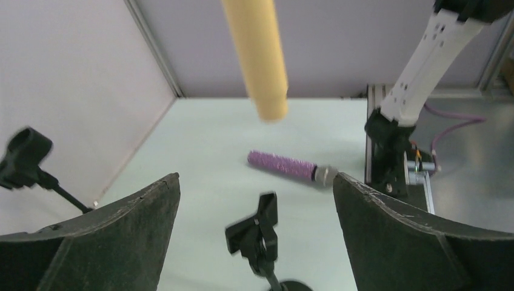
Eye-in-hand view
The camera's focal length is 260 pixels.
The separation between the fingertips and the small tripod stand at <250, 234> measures one hundred twelve millimetres.
